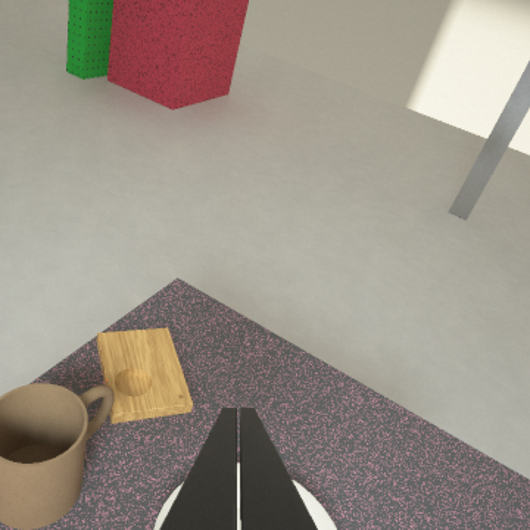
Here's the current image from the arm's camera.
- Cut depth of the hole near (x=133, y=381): 12 mm
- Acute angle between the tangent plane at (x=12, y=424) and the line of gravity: 0 deg
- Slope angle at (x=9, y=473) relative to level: 90 deg
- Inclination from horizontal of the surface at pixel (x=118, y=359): 0 deg
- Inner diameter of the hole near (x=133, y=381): 36 mm
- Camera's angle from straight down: 57 deg
